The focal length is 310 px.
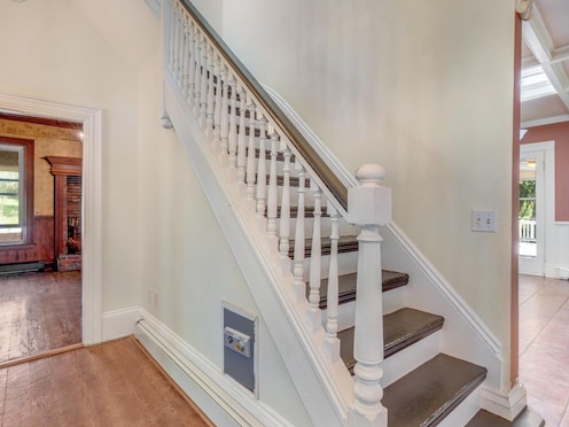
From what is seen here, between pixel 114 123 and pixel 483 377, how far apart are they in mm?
3272

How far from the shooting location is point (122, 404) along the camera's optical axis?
190 centimetres

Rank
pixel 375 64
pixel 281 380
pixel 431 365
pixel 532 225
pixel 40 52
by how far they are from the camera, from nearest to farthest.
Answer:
pixel 281 380
pixel 431 365
pixel 375 64
pixel 40 52
pixel 532 225

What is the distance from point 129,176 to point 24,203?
15.6 feet

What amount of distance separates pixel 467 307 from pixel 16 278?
6764 mm

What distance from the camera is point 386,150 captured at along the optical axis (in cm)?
203

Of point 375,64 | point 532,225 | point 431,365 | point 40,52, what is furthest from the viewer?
point 532,225

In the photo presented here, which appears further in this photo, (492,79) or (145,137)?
(145,137)

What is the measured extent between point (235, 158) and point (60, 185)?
6.30m

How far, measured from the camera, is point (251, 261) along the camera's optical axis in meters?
1.43

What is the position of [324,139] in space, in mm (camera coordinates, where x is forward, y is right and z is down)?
(2608, 347, -628)

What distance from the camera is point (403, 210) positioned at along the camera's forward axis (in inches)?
74.6

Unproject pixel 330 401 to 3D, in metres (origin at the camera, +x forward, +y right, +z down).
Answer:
(1.06, 0.17, 0.66)

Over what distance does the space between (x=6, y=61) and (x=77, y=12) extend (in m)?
0.71

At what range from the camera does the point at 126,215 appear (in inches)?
115

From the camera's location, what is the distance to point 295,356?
1203 mm

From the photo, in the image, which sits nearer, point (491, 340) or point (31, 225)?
point (491, 340)

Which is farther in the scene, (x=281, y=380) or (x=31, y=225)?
(x=31, y=225)

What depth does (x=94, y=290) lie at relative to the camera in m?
2.73

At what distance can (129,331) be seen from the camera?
9.53ft

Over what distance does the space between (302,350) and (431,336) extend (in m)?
0.86

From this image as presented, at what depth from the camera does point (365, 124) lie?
87.0 inches

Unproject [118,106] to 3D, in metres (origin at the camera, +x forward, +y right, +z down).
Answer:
(2.87, -1.47, -0.96)
